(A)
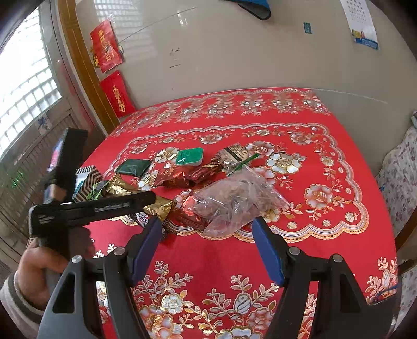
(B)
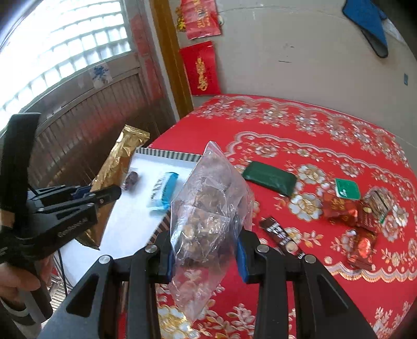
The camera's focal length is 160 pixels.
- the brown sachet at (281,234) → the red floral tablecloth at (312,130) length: 0.33 metres
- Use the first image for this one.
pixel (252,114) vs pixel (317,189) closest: pixel (317,189)
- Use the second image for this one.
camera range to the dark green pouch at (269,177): 0.26 metres
